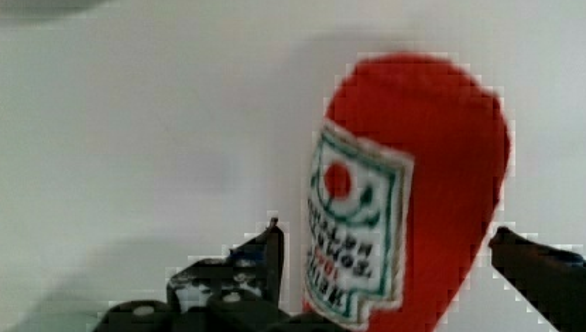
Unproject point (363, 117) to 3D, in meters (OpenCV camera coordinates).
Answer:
(0.026, -0.018, 0.158)

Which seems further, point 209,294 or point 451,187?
point 451,187

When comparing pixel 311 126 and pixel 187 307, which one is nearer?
pixel 187 307

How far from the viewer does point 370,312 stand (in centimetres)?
17.2

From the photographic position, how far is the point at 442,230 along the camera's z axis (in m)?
0.163

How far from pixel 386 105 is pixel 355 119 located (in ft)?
0.040

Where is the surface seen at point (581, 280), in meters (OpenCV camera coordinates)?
(0.079, 0.031, 0.118)

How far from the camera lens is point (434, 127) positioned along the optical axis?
0.153 meters

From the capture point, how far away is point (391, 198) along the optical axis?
0.525ft

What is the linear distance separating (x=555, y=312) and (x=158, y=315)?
11.4 cm

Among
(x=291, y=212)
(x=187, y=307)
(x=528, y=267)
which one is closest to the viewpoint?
(x=187, y=307)

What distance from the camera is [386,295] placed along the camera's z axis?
0.169 meters

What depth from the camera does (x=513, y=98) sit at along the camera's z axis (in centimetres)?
18.8

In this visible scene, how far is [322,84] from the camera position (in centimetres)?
19.0

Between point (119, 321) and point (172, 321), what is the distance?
0.035ft

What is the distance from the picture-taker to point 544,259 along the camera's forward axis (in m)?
0.137

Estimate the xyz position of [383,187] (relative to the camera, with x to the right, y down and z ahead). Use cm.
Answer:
(3.3, 0.8, 16.0)

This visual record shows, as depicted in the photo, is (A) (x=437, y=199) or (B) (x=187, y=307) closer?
(B) (x=187, y=307)

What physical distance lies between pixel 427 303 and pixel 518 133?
84 mm

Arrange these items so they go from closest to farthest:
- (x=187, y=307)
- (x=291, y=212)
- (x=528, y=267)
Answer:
(x=187, y=307) < (x=528, y=267) < (x=291, y=212)

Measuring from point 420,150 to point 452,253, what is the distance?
0.043 m

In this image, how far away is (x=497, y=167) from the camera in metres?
0.154

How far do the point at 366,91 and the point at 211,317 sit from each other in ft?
0.313
